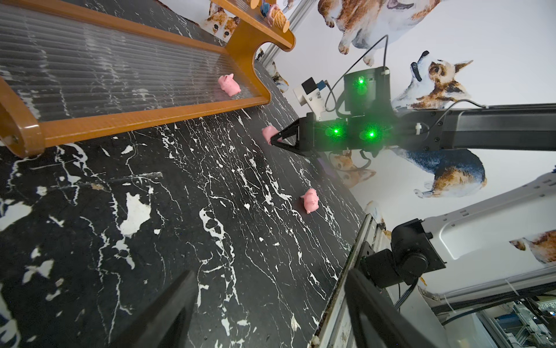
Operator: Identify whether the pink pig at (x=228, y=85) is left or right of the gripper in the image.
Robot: Left.
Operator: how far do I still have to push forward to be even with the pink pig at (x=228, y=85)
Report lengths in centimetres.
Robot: 37.2 cm.
